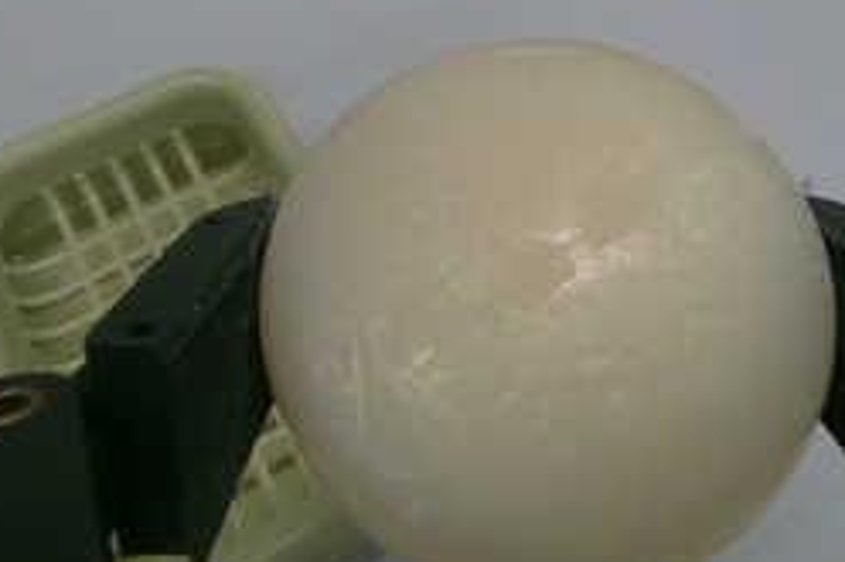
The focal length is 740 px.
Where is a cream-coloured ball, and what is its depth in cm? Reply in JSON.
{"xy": [550, 294], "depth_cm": 7.0}
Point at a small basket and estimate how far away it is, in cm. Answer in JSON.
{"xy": [69, 206], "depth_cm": 19.0}
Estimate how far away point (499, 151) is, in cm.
7.7
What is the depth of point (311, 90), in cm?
23.2
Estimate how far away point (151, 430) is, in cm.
6.7
